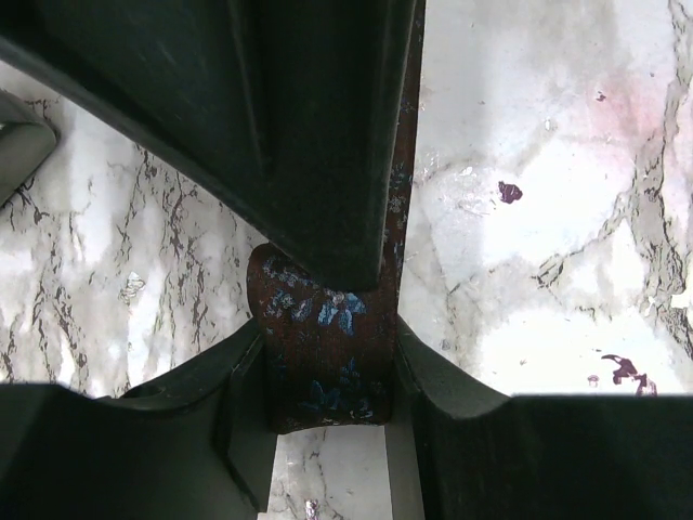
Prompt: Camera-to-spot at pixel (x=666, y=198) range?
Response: 16 cm.

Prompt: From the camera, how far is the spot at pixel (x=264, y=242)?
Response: 15 cm.

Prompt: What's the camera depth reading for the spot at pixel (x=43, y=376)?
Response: 15 cm.

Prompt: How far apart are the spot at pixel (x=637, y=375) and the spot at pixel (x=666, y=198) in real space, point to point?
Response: 7 cm.

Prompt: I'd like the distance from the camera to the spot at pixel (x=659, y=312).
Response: 16 cm.

